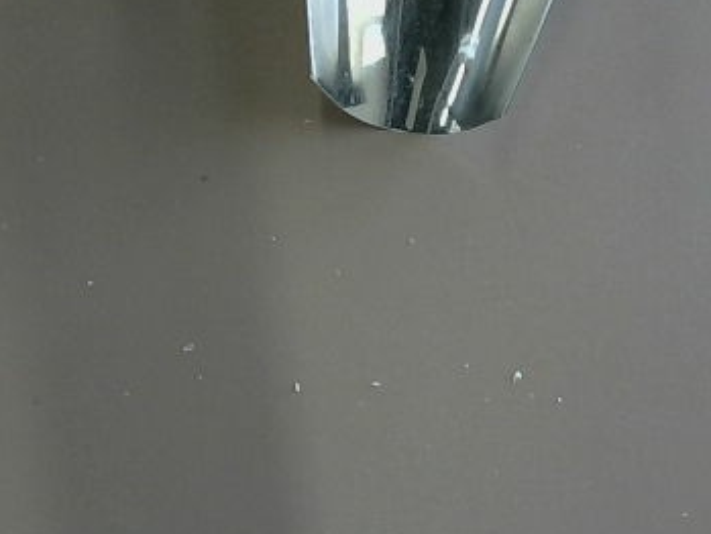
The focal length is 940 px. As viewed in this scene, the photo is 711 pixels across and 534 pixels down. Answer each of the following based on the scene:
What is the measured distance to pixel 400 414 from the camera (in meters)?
0.350

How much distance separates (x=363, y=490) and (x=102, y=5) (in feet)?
0.656

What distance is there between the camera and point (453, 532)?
355mm

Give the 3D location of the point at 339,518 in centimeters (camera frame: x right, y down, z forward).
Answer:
(-0.6, 9.2, 35.6)

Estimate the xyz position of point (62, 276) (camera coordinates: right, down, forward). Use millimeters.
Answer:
(-107, 3, 349)

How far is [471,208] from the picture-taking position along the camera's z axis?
1.109ft

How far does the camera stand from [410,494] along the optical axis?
1.161 ft

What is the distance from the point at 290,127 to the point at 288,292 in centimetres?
6.0

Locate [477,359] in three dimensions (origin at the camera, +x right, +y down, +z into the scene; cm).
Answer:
(4.4, 3.4, 34.5)

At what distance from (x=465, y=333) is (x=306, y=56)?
11.5 centimetres

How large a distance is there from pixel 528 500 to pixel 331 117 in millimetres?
157

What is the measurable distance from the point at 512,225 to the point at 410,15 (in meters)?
0.084

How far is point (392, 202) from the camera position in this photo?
33.9 centimetres

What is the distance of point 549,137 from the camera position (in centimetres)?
33.3

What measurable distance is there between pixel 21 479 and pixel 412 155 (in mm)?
187

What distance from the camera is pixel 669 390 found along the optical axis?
1.126ft

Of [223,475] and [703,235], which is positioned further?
[223,475]

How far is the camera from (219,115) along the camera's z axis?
338 millimetres

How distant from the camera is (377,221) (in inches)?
13.40
